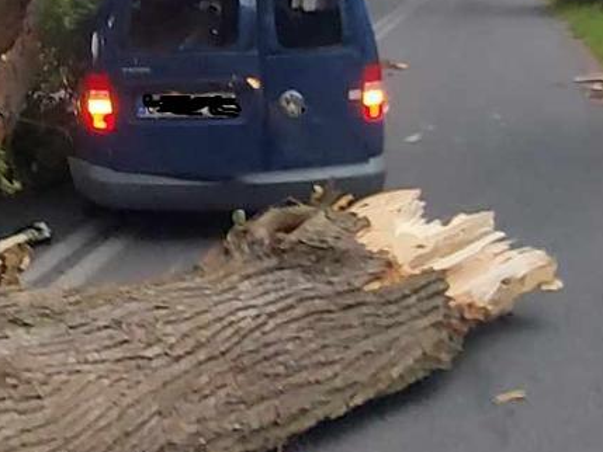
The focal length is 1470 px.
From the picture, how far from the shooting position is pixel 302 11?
28.2ft

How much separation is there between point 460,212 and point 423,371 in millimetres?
3365

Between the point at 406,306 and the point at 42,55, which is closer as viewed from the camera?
the point at 406,306

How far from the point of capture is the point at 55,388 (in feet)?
16.4

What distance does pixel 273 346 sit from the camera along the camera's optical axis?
589 centimetres

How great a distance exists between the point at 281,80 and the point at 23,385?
12.9ft

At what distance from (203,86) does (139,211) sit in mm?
1185

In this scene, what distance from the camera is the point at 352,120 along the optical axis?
28.8 ft

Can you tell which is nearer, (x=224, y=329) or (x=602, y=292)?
(x=224, y=329)

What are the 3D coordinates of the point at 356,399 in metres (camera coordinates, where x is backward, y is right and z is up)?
(-6.00, 0.22, -0.70)

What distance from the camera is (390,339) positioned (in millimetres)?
6322

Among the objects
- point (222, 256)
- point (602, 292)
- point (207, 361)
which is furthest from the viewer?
point (602, 292)

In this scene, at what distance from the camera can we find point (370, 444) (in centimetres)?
585

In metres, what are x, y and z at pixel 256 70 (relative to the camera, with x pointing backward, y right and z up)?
(-8.44, -0.26, 0.89)

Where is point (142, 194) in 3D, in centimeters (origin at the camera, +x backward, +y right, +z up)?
(-859, -93, 18)

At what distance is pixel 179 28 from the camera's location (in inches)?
337

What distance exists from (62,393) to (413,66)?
1328 cm

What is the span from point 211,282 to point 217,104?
2.46 meters

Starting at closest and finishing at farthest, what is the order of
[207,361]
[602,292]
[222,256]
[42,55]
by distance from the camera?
1. [207,361]
2. [222,256]
3. [602,292]
4. [42,55]

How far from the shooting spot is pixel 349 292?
642 centimetres

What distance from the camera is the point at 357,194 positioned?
8.83 meters

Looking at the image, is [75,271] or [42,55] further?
[42,55]

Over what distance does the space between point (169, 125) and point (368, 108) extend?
4.01 feet
